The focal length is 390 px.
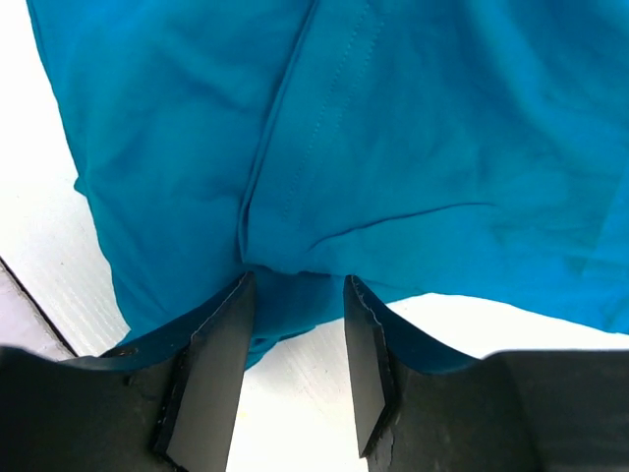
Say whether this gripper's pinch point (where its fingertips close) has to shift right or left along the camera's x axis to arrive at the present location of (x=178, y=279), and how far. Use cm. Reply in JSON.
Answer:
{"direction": "left", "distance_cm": 4.6}

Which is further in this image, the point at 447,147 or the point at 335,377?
the point at 335,377

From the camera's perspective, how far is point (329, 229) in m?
0.16

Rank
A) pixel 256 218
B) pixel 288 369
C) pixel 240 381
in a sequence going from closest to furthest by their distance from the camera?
pixel 240 381
pixel 256 218
pixel 288 369

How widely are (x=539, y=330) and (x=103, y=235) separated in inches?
8.00

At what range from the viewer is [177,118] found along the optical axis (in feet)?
0.44

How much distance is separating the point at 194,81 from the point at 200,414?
0.348 ft

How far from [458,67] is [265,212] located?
8.2 cm

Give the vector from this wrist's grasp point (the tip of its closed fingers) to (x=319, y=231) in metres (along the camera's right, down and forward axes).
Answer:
(0.008, -0.021, 0.006)

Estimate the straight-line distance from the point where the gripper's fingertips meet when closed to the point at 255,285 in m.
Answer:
0.02

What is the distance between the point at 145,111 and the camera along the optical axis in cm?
13.3

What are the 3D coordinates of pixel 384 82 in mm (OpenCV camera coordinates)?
(24, -54, 130)

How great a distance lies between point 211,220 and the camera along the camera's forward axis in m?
0.14

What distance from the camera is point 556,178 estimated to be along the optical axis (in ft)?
0.43

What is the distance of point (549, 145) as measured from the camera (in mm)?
122

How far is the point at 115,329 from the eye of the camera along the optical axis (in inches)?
7.45

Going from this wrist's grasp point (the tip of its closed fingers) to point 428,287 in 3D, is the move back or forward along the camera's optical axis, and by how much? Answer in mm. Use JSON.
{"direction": "forward", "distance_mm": 28}

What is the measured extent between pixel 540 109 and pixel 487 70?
0.065 feet

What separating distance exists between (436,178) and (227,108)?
0.268 feet

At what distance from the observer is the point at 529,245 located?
0.16 meters

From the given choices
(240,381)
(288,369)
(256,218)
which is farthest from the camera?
(288,369)

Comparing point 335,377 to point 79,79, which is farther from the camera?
point 335,377

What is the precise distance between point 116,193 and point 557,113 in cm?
15.1

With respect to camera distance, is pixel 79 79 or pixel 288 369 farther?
pixel 288 369

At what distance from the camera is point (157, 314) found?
0.485ft

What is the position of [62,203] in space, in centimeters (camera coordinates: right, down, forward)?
(-11.7, -1.8, 17.6)

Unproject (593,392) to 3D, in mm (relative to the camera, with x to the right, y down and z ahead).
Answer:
(23, 12, 31)
